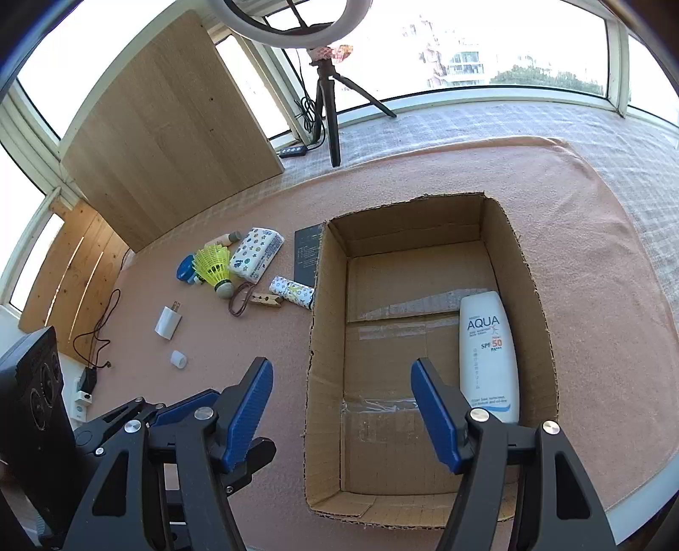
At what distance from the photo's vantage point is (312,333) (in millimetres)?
198

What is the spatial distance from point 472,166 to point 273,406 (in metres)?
0.399

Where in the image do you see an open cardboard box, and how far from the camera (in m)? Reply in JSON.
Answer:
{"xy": [329, 339], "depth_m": 0.223}

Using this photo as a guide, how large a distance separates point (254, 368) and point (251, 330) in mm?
218

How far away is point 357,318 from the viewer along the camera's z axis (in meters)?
0.257

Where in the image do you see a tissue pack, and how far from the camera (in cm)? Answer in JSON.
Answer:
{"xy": [257, 254], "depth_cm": 32.6}

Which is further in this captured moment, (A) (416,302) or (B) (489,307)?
(A) (416,302)

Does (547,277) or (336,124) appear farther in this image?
(336,124)

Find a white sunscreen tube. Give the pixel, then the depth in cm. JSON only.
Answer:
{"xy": [488, 356], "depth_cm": 17.3}

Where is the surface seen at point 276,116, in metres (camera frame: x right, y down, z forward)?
(-0.144, -0.402, 0.480)

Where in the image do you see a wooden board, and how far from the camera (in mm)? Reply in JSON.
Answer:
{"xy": [170, 140], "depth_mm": 377}

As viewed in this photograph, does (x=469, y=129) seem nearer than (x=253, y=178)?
Yes

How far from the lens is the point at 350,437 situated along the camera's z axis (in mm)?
205

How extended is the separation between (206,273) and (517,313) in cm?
37.3

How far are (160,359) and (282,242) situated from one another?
0.930ft

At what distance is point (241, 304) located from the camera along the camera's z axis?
0.335m

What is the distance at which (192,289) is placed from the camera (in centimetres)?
39.6

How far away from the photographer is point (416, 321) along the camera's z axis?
9.30 inches

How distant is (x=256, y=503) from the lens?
201mm

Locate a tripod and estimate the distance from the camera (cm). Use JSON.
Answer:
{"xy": [331, 98], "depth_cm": 34.1}

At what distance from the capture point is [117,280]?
600 millimetres

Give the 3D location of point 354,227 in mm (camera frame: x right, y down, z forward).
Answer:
(15, -68, 259)
